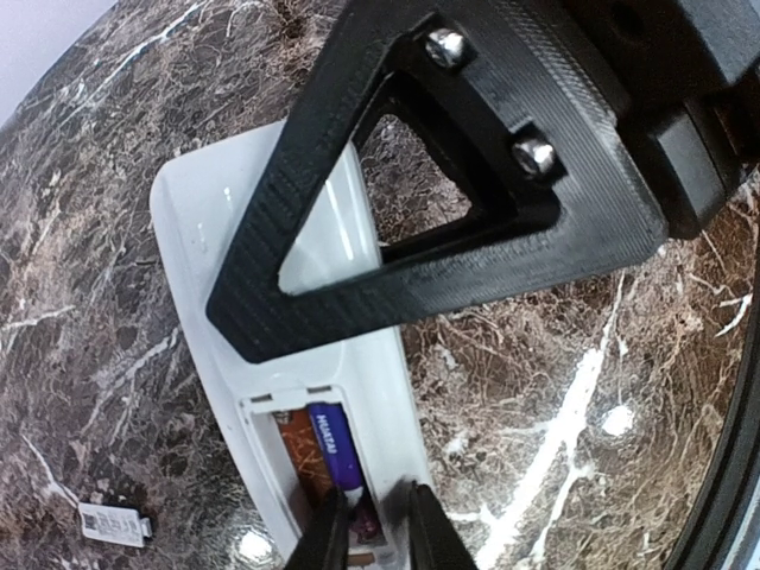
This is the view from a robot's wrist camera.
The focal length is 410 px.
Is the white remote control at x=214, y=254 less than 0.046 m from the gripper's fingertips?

no

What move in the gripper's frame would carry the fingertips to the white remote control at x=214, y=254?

0.034 m left; 0.061 m up; 0.011 m forward

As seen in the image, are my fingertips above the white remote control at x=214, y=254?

no

